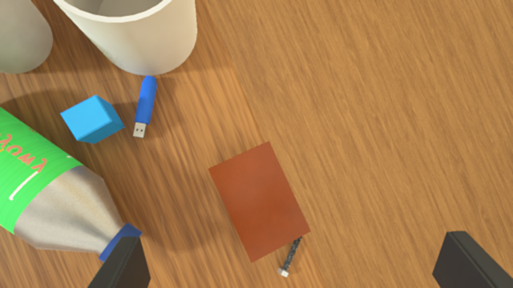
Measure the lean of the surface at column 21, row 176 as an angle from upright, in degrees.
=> 70
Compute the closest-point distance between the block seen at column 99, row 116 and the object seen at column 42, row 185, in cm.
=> 1.3
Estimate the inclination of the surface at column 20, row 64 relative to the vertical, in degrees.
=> 7
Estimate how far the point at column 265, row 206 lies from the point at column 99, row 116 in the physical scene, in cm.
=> 13.7
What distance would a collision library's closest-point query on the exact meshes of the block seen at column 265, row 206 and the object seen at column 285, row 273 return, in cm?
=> 1.0
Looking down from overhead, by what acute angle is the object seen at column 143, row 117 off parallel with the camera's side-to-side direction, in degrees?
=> 81
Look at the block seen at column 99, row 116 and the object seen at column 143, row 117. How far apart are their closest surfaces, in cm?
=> 0.9
